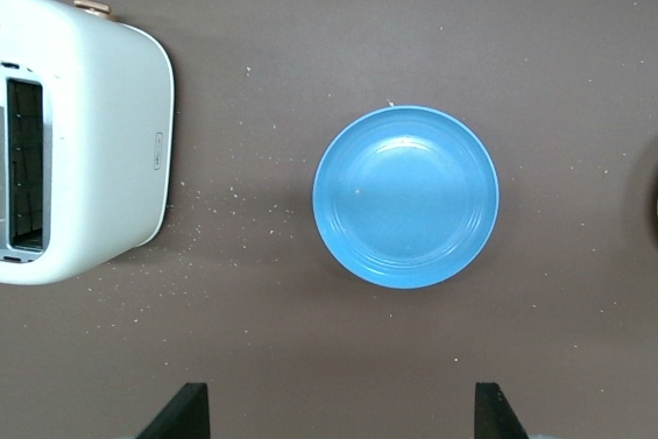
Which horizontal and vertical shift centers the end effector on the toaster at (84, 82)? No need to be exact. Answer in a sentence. Move 0.20 m to the left and 0.15 m up to align with the toaster.
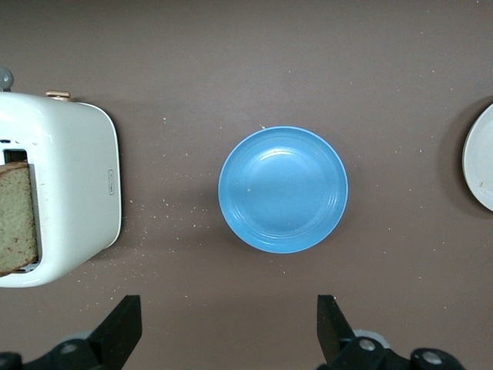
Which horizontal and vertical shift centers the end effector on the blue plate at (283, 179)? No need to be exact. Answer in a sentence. Move 0.06 m to the right and 0.05 m up to align with the blue plate.
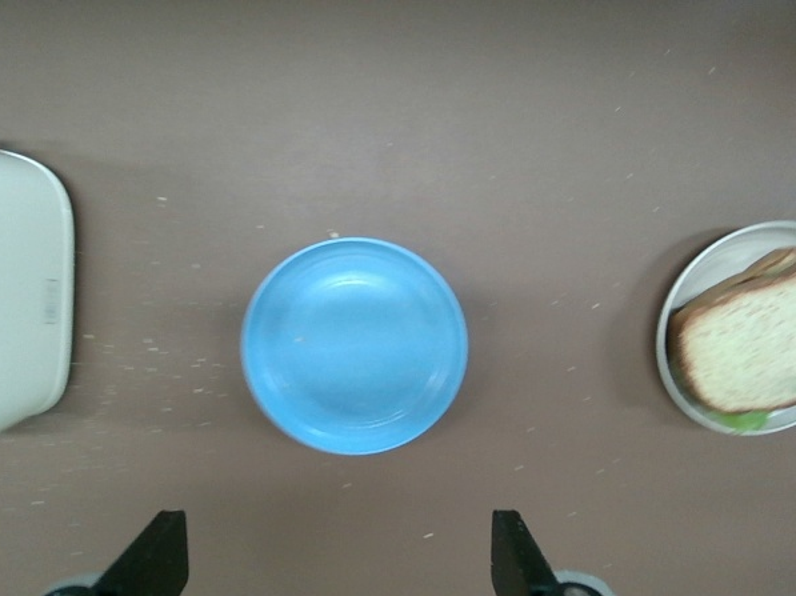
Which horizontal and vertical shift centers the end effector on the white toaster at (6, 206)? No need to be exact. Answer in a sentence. Move 0.25 m to the left and 0.13 m up to align with the white toaster.
